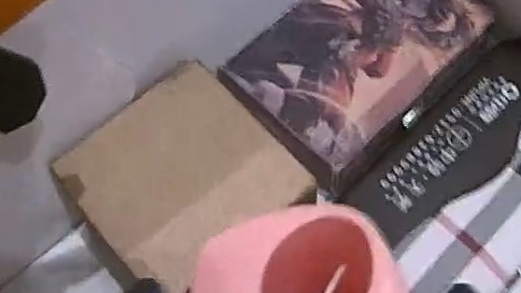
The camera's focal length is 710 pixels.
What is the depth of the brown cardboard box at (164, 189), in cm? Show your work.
Actual size ≈ 5.8 cm
Edges: (101, 240), (256, 118)
Apparent size = √((256 - 101)² + (240 - 118)²) = 197 px
Depth = focal length × actual size / apparent size = 710 × 5.8 / 197 = 20.9 cm
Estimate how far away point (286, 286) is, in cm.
14.2
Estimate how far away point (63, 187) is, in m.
0.205
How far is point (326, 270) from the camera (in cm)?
14.5
